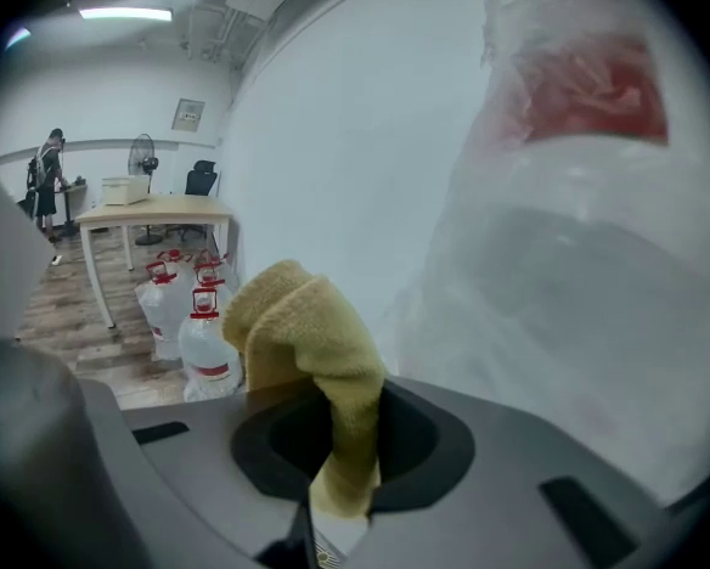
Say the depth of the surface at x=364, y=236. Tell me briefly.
Around 14.6 inches.
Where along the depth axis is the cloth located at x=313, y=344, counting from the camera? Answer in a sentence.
The depth is 3.1 inches.
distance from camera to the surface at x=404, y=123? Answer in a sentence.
I'd say 11.1 inches.
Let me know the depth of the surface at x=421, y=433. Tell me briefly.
Approximately 2.3 inches.
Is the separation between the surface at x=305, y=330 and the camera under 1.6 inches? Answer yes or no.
No
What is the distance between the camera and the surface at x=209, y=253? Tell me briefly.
Close to 37.8 inches.
